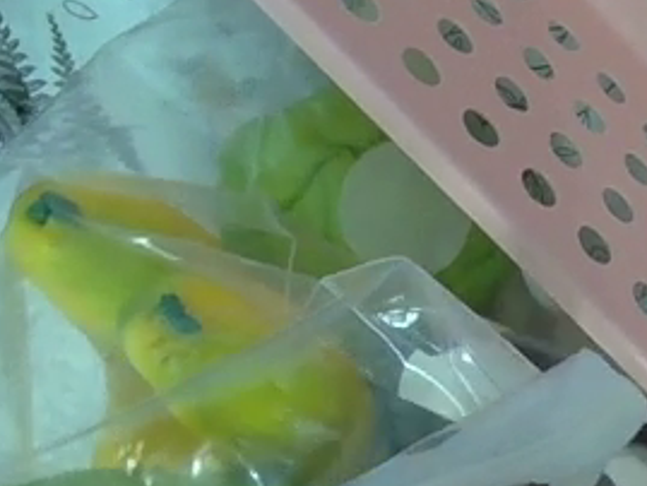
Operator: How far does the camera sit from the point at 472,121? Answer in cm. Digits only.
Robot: 19.1
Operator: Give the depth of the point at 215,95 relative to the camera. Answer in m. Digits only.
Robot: 0.268
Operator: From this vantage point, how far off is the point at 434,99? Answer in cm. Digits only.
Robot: 18.6
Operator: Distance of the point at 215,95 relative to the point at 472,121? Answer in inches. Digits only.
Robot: 3.7
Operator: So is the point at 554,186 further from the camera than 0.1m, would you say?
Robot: yes
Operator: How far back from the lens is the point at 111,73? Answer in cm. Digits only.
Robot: 29.6
